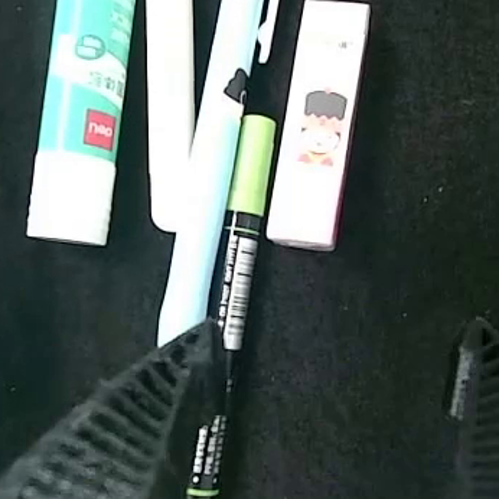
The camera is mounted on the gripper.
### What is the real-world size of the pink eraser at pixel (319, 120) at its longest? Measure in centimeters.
6 centimeters

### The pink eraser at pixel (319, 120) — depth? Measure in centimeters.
16 centimeters

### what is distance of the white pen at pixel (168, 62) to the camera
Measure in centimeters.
17 centimeters

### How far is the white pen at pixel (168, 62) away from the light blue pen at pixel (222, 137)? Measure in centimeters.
3 centimeters

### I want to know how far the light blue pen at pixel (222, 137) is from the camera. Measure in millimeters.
163 millimeters

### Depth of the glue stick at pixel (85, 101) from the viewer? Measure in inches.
6 inches

